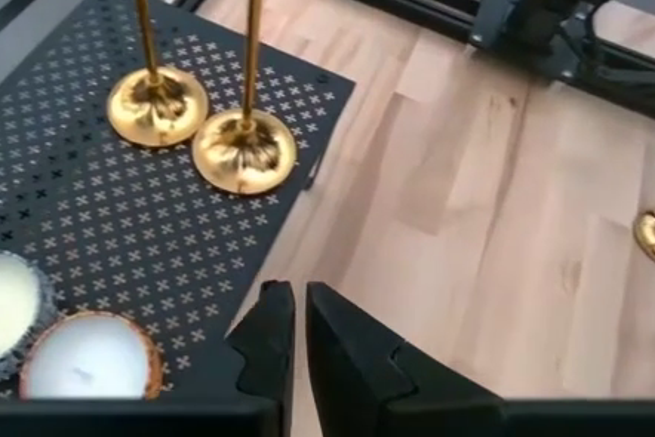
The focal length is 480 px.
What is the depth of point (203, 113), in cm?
32.5
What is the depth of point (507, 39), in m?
0.558
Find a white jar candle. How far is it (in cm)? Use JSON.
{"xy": [95, 357], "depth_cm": 22.0}
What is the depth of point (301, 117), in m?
0.337
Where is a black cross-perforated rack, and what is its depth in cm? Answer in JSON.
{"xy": [147, 243], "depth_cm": 28.7}
